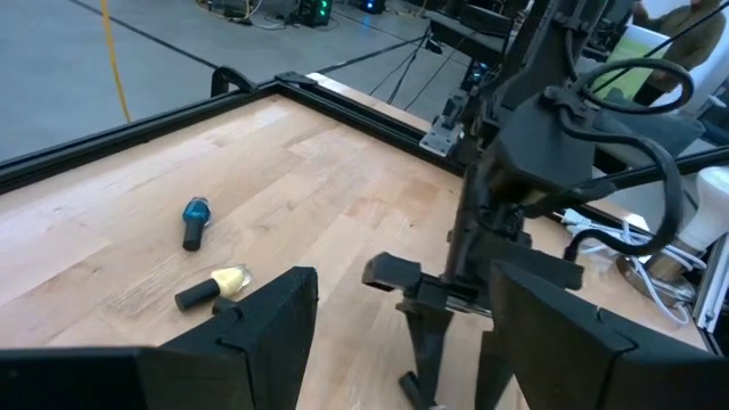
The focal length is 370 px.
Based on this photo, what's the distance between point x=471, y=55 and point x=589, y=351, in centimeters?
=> Approx. 112.3 cm.
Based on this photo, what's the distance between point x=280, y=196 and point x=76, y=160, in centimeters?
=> Approx. 21.4 cm.
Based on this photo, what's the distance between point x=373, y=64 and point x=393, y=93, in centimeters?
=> Approx. 94.1 cm.
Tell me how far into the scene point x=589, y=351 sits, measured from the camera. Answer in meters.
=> Approx. 0.064 m.
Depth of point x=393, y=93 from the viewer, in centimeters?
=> Approx. 314.4 cm.
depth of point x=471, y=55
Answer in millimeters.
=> Approx. 1053 mm.
